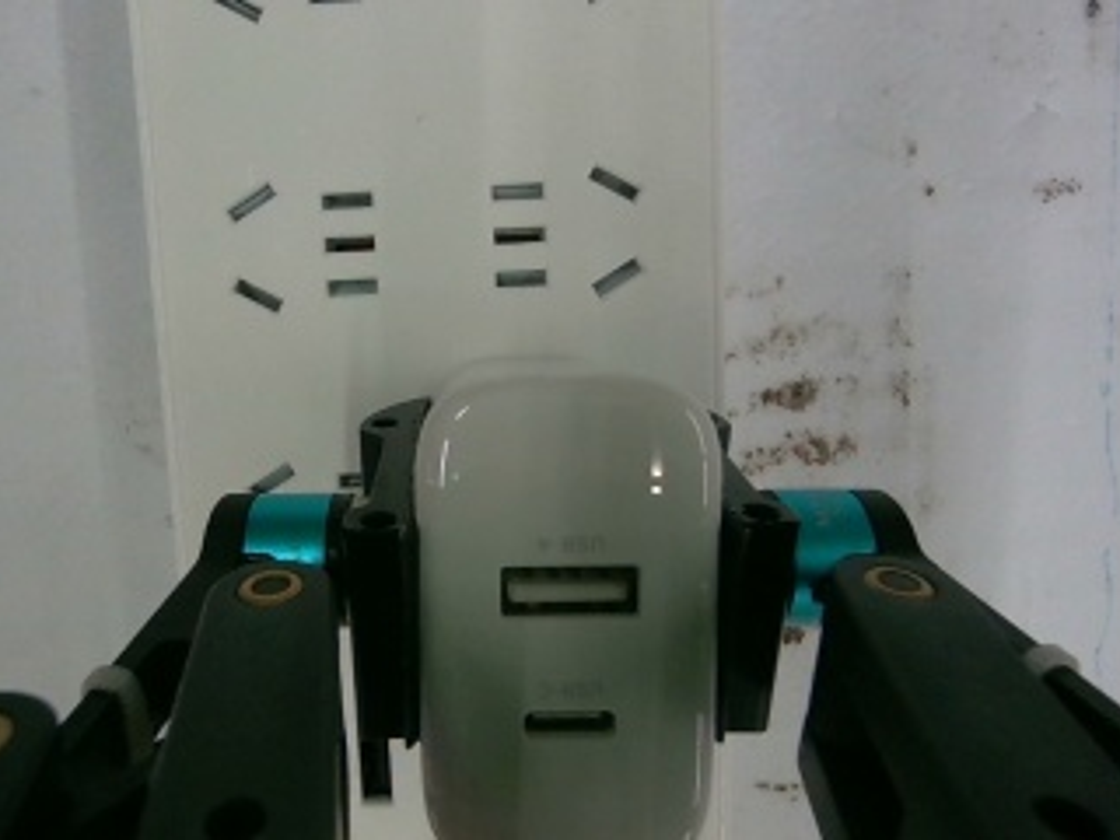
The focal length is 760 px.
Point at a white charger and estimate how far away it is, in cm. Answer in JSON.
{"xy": [568, 607], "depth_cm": 7.9}
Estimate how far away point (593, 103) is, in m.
0.111
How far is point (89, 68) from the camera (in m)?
0.139
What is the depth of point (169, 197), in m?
0.114
